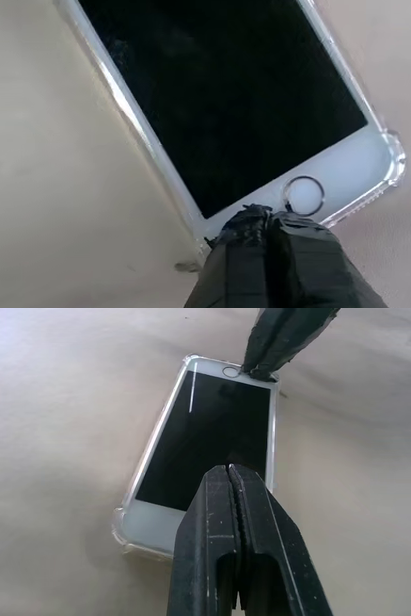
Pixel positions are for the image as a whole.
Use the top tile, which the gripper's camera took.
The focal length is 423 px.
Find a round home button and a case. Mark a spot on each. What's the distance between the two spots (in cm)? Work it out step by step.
Round home button: pixel (304, 193), depth ≈ 10.6 cm
Case: pixel (396, 159), depth ≈ 11.1 cm
Difference in the image plane ≈ 2.7 cm
Depth difference = 11.1 - 10.6 = 0.5 cm
Straight-line distance = √(difference in the image plane² + depth difference²) = √(2.7² + 0.5²) = 2.7 cm
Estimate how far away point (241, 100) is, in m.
0.10
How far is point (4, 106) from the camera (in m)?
0.10
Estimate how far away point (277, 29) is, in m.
0.11
